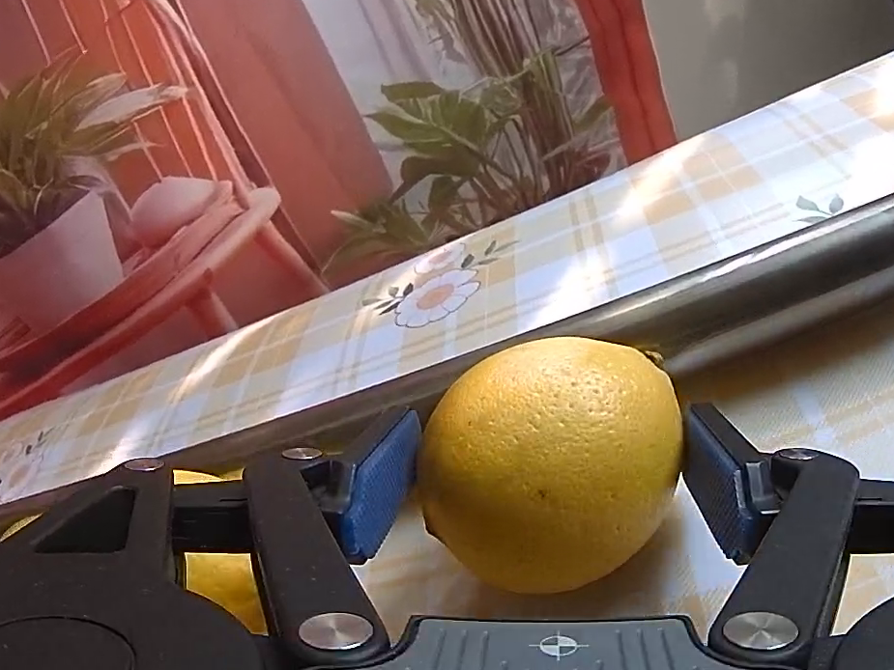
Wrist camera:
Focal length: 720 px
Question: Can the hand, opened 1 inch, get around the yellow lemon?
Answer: no

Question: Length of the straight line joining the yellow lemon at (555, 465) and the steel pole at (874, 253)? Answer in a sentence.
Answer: From the yellow lemon to the steel pole it is 4 inches.

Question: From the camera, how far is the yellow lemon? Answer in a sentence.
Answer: Judging by eye, the yellow lemon is 4 inches from the camera.

